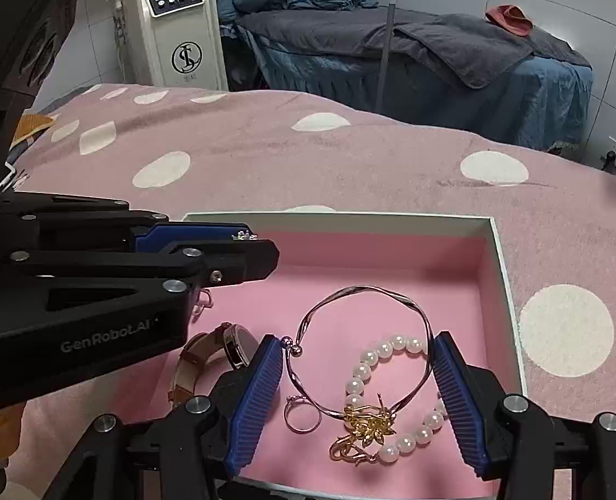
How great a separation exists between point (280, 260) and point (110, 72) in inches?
71.97

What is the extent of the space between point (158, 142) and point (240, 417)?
41.1 cm

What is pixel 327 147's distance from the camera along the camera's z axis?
0.333 m

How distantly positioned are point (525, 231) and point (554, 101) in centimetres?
65.0

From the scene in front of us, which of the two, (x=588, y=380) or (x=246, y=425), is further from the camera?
(x=588, y=380)

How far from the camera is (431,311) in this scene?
0.191 meters

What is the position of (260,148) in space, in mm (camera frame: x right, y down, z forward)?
(-53, -108, 350)

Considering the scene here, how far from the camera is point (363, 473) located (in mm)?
134

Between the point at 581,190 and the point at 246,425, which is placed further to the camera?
the point at 581,190

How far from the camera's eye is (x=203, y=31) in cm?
113.4

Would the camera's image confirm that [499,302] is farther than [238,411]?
Yes

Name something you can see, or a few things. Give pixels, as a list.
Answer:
- silver bangle (359,323)
- pearl bracelet (398,400)
- small ring (303,419)

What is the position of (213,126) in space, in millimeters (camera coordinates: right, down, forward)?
(-125, -156, 403)

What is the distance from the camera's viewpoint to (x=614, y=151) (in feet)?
2.581

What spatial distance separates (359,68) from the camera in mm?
837

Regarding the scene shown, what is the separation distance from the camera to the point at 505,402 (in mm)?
68

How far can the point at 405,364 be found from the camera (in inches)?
6.73

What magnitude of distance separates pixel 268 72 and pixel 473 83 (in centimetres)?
104.4
